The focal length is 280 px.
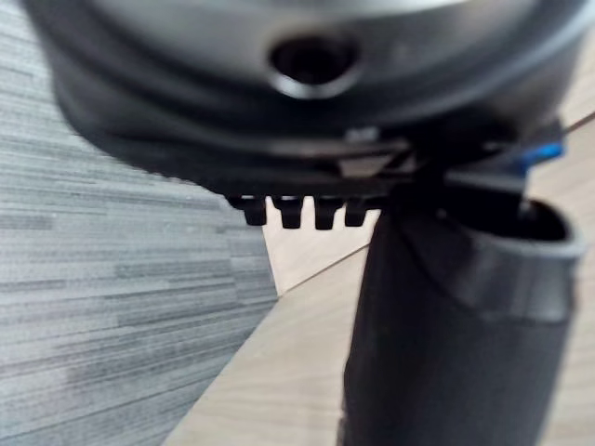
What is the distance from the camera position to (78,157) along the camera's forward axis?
592 mm

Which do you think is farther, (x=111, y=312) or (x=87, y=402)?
(x=111, y=312)

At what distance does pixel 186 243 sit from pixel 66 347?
0.940 ft

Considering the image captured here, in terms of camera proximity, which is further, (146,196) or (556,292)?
(146,196)

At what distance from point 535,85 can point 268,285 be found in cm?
74.9

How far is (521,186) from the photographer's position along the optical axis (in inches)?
2.36

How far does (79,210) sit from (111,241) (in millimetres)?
83

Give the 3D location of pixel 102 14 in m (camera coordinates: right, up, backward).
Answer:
(-0.026, 0.029, -0.034)

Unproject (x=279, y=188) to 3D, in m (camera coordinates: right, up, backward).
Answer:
(-0.007, 0.013, -0.068)

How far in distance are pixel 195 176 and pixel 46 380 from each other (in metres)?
0.58

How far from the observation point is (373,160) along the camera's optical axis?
0.182 ft

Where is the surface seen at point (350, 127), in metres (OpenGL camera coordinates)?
(0.007, 0.019, -0.047)

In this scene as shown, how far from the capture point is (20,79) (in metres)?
0.58

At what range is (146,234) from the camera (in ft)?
2.02

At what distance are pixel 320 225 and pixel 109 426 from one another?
557 millimetres

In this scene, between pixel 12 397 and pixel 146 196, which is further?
pixel 146 196

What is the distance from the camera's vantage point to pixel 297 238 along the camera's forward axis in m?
0.73

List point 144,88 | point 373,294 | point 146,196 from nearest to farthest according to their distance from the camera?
1. point 144,88
2. point 373,294
3. point 146,196

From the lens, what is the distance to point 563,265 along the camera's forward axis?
47mm

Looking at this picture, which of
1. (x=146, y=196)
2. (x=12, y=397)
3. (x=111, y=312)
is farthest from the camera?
(x=146, y=196)

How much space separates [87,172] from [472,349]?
0.76 metres

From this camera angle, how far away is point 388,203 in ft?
0.23

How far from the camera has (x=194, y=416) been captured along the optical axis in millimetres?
507
